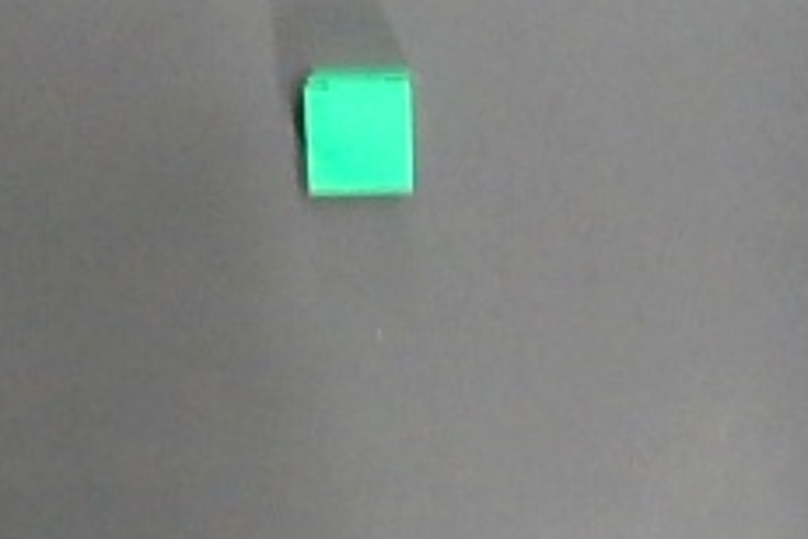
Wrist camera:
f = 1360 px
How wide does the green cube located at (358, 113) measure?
My estimate is 3.7 centimetres.

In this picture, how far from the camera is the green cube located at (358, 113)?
It's roughly 46.7 centimetres from the lens.

